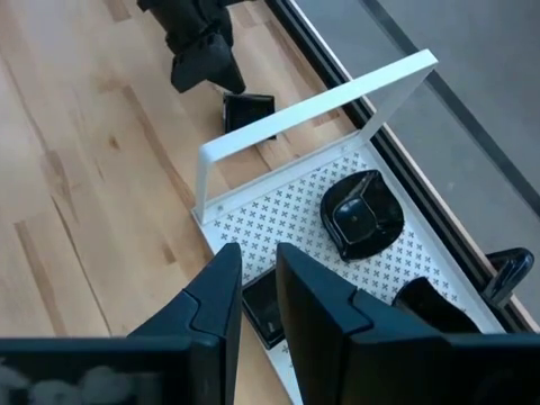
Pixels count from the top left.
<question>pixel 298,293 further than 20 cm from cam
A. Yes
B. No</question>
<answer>B</answer>
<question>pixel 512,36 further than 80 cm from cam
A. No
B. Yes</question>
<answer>B</answer>
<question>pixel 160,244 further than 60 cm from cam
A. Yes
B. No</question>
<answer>B</answer>
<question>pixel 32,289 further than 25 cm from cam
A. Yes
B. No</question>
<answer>A</answer>
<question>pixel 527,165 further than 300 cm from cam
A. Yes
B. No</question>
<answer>B</answer>
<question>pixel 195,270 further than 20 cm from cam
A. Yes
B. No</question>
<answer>A</answer>
